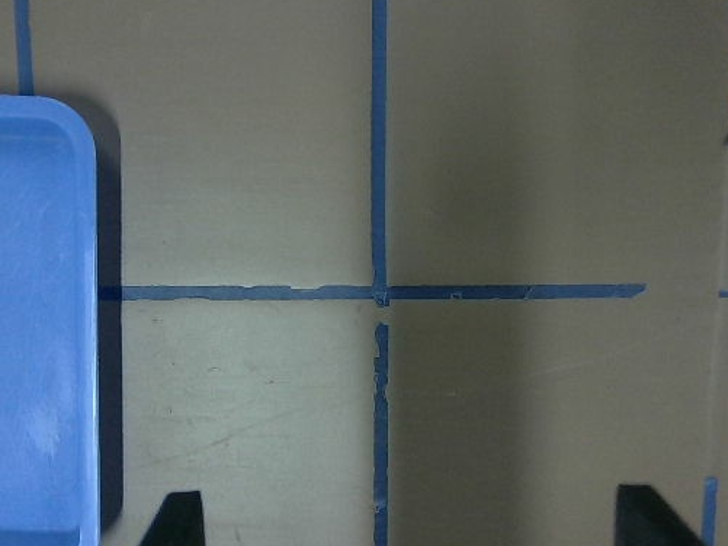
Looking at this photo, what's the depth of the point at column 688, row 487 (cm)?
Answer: 49.6 cm
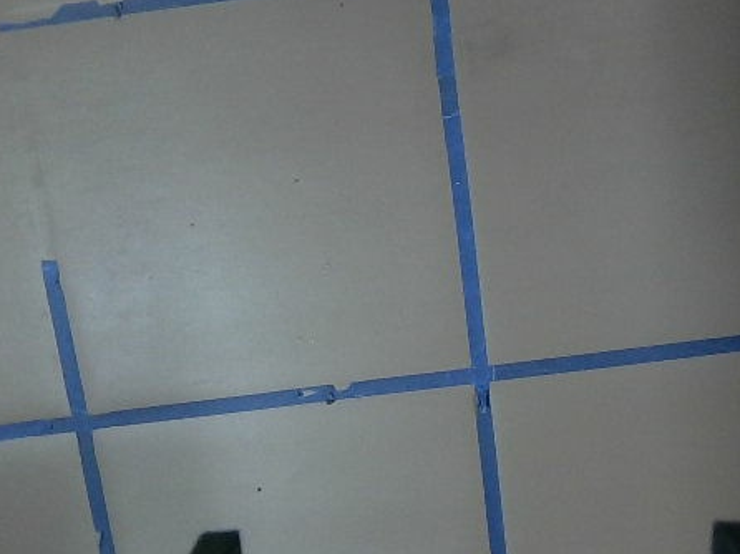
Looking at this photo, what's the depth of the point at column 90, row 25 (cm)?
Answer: 44.3 cm
